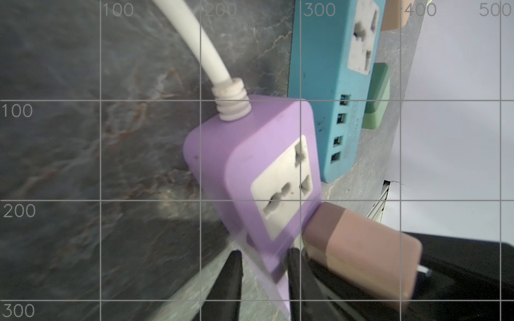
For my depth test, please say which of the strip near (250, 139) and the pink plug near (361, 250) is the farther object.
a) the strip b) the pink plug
b
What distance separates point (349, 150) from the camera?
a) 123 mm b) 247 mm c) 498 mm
a
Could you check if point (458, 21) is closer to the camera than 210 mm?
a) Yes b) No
b
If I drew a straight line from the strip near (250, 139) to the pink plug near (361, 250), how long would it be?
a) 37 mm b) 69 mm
b
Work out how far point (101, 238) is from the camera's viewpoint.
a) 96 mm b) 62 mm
b
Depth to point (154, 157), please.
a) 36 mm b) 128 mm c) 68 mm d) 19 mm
c
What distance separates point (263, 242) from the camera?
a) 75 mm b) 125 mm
a
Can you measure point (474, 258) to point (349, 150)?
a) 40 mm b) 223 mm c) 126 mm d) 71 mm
d
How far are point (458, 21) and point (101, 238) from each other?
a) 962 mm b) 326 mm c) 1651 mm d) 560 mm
d
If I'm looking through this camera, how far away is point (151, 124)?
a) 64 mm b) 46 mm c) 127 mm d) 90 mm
a
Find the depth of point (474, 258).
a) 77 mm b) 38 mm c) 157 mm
a
